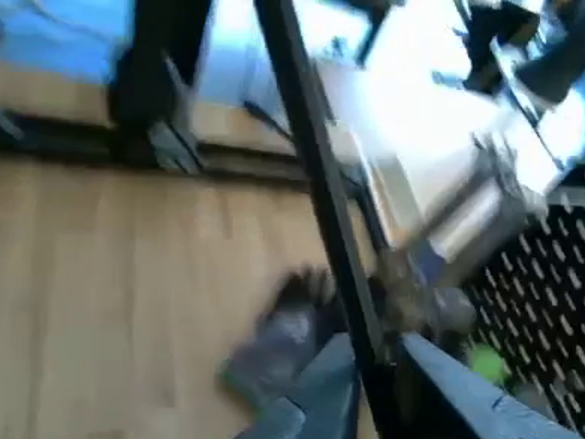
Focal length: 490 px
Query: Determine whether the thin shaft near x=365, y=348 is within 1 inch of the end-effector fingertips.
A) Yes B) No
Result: A
